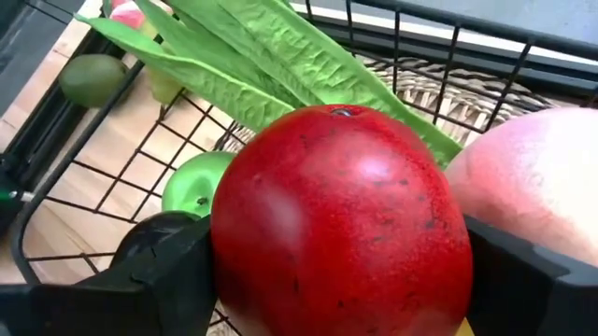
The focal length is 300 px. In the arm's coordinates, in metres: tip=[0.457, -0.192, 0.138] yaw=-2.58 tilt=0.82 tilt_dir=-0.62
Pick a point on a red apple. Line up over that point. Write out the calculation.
Red apple: at (341, 239)
Where the gripper would land: (334, 219)
Error right in the image: about 0.013 m
Error up in the image: about -0.013 m
Image right, in the arm's axes = (cos(yaw), sin(yaw)) = (cos(-2.58), sin(-2.58)) = (-0.846, -0.533)
Image up, in the arm's axes = (-sin(yaw), cos(yaw)) = (0.533, -0.846)
Move = error right * image right + error up * image up = 0.013 * (-0.846, -0.533) + (-0.013) * (0.533, -0.846) = (-0.018, 0.004) m
New position = tip + move = (0.457, -0.192) + (-0.018, 0.004) = (0.439, -0.188) m
Length of the move = sqrt((-0.018)^2 + 0.004^2) = 0.018 m
Lined up already (within 0.02 m)? 0.018 < 0.02, so yes
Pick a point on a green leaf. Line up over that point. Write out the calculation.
Green leaf: at (254, 107)
Where the gripper would land: (334, 219)
Error right in the image: about -0.053 m
Error up in the image: about 0.075 m
Image right, in the arm's axes = (cos(yaw), sin(yaw)) = (cos(-2.58), sin(-2.58)) = (-0.846, -0.533)
Image up, in the arm's axes = (-sin(yaw), cos(yaw)) = (0.533, -0.846)
Move = error right * image right + error up * image up = -0.053 * (-0.846, -0.533) + 0.075 * (0.533, -0.846) = (0.085, -0.035) m
New position = tip + move = (0.457, -0.192) + (0.085, -0.035) = (0.542, -0.227) m
Length of the move = sqrt(0.085^2 + (-0.035)^2) = 0.092 m
Lined up already (within 0.02 m)? 0.092 >= 0.02, so no
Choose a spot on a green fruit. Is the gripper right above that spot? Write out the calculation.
Green fruit: at (92, 75)
Where the gripper would land: (334, 219)
Error right in the image: about -0.306 m
Error up in the image: about 0.205 m
Image right, in the arm's axes = (cos(yaw), sin(yaw)) = (cos(-2.58), sin(-2.58)) = (-0.846, -0.533)
Image up, in the arm's axes = (-sin(yaw), cos(yaw)) = (0.533, -0.846)
Move = error right * image right + error up * image up = -0.306 * (-0.846, -0.533) + 0.205 * (0.533, -0.846) = (0.368, -0.010) m
New position = tip + move = (0.457, -0.192) + (0.368, -0.010) = (0.825, -0.202) m
Length of the move = sqrt(0.368^2 + (-0.010)^2) = 0.368 m
Lined up (within 0.02 m)? 0.368 >= 0.02, so no
